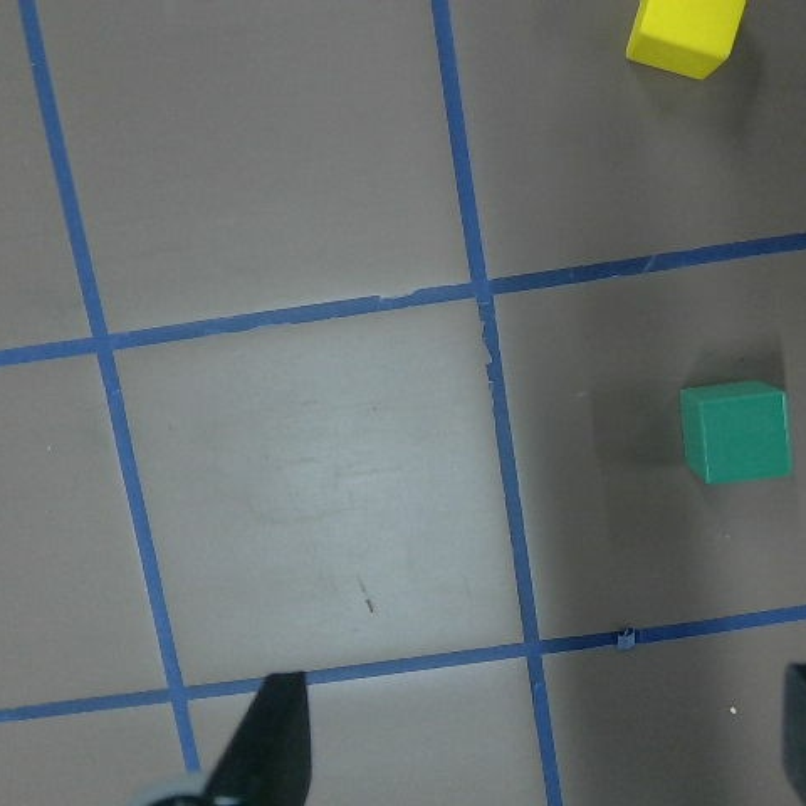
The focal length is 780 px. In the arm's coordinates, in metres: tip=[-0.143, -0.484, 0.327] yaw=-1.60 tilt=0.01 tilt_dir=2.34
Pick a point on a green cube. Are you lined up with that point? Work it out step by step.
Green cube: pixel (734, 420)
Where the gripper would land: (505, 435)
Offset right in the image ≈ 0.128 m
Offset up in the image ≈ 0.014 m
Image right, in the arm's axes = (cos(yaw), sin(yaw)) = (cos(-1.60), sin(-1.60)) = (-0.029, -1.000)
Image up, in the arm's axes = (-sin(yaw), cos(yaw)) = (1.000, -0.029)
Move = offset right × image right + offset up × image up = 0.128 × (-0.029, -1.000) + 0.014 × (1.000, -0.029) = (0.010, -0.128) m
New position = tip + move = (-0.143, -0.484) + (0.010, -0.128) = (-0.133, -0.612) m
Distance to move = √(0.010² + (-0.128)²) = 0.128 m
Lined up (within 0.02 m)? 0.128 ≥ 0.02, so no
